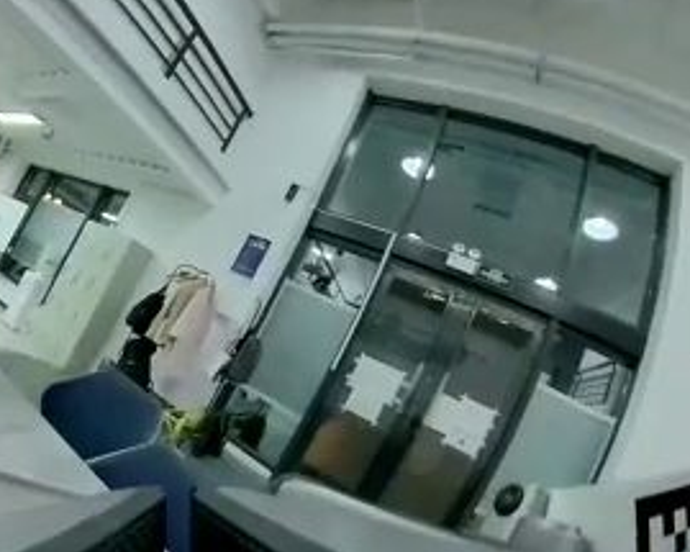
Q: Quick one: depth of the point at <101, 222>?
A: That's 4.36 m.
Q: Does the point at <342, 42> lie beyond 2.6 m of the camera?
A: yes
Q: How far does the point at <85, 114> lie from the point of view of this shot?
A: Roughly 3.05 m from the viewpoint.
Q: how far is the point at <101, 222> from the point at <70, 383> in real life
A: Roughly 4.29 m.
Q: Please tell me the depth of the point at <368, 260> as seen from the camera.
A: Approximately 4.05 m.
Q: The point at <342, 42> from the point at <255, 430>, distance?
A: They're about 4.26 m apart.
